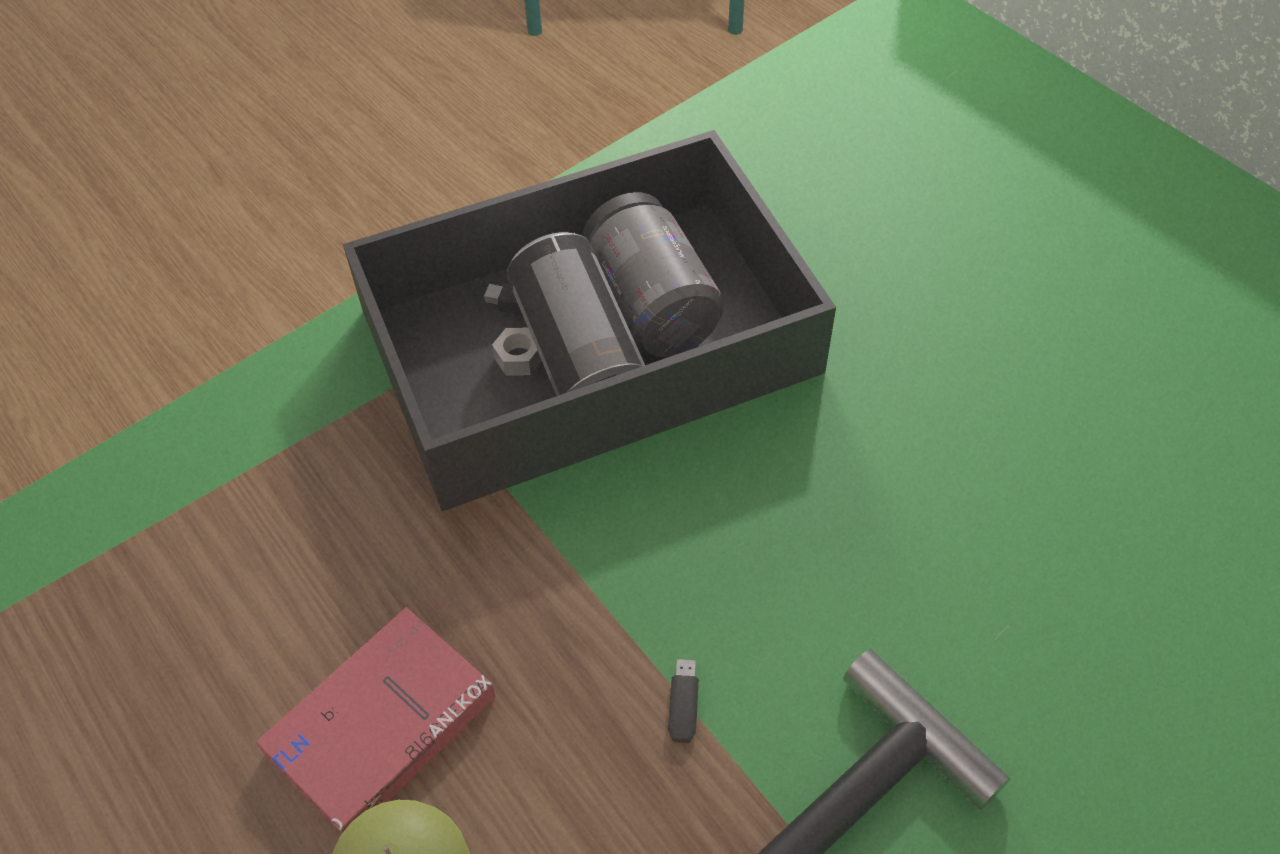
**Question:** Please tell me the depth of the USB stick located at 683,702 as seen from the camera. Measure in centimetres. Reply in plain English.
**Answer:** Around 78.0 cm.

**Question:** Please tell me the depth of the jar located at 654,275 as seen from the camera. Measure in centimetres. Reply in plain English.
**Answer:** Around 89.9 cm.

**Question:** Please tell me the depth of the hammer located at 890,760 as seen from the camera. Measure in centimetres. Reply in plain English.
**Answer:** Around 74.1 cm.

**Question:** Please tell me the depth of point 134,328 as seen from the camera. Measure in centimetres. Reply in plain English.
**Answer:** Around 198.4 cm.

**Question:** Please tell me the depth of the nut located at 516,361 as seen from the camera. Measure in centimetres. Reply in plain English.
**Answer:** Around 92.7 cm.

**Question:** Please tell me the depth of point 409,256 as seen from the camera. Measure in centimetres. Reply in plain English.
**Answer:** Around 95.0 cm.

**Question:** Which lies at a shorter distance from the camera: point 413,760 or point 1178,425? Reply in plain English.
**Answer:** Point 413,760 sits closer.

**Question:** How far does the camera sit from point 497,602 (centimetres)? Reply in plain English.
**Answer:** Estimated at 83.4 cm.

